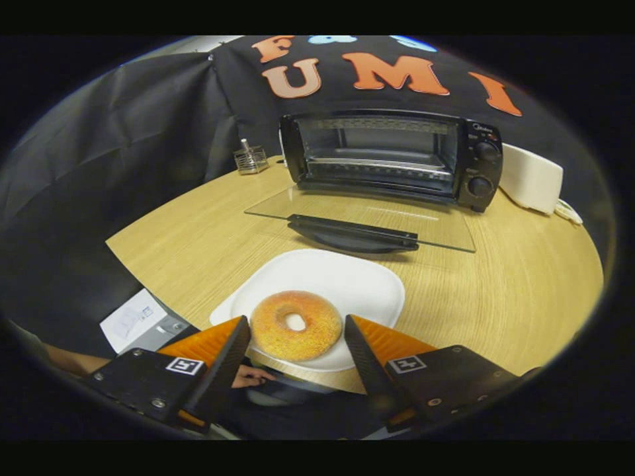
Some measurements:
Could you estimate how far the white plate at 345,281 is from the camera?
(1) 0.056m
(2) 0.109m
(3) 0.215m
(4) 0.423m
3
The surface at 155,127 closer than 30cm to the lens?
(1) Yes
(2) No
2
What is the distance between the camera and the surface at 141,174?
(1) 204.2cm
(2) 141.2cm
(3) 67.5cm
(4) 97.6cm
3
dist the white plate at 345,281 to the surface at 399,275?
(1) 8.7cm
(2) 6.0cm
2
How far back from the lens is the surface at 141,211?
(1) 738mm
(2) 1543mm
1
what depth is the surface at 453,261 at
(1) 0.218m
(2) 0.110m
1
